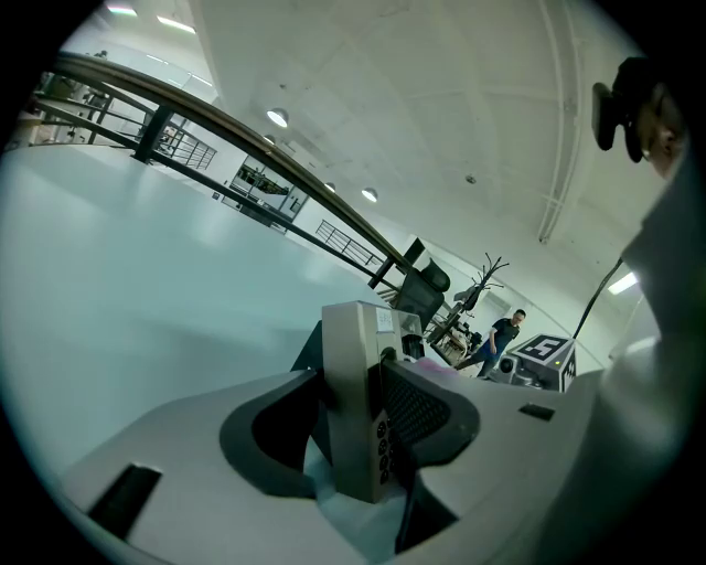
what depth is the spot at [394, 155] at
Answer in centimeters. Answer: 341.4cm
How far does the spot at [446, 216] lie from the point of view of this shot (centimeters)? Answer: 388.5cm
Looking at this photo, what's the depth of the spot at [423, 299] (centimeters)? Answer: 129.5cm
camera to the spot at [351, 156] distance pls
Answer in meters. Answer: 4.243m
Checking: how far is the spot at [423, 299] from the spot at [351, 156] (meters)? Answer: 4.899m
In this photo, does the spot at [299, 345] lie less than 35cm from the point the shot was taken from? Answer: yes
